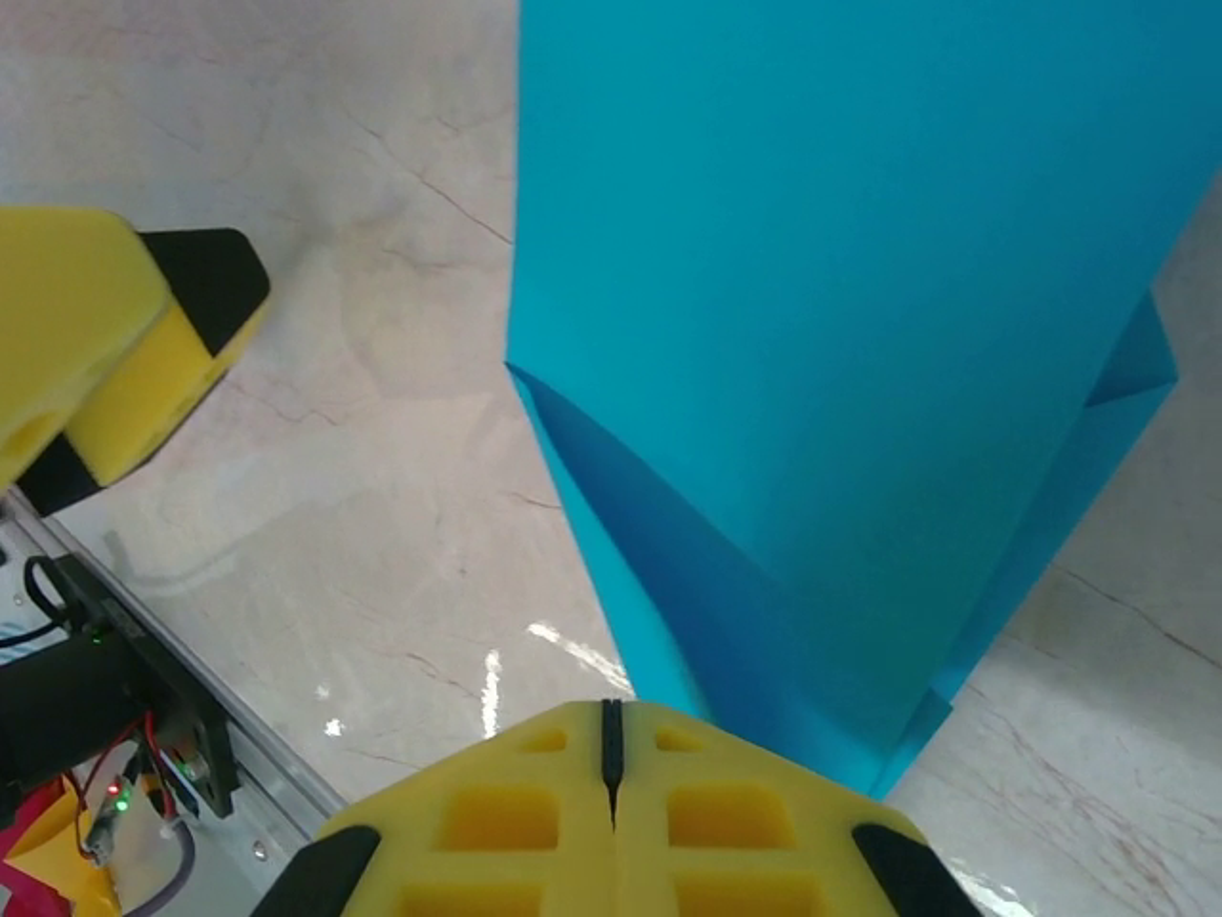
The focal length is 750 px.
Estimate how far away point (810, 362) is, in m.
0.102
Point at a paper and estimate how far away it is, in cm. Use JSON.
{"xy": [821, 287], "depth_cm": 9.8}
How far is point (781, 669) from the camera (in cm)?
11.9
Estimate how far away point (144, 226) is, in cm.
23.8
